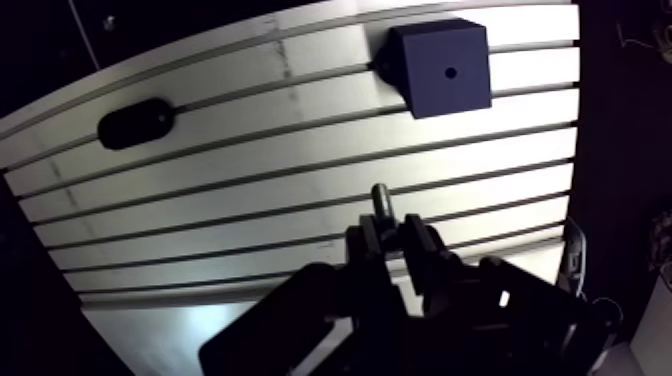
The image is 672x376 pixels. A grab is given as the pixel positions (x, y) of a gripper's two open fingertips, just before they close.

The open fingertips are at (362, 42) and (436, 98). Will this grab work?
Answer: No

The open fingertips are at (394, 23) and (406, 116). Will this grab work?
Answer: Yes

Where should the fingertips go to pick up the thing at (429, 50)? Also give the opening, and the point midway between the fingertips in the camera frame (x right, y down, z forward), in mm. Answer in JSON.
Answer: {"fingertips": [[407, 114], [409, 20]], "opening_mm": 90, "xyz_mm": [79, -111, 329]}

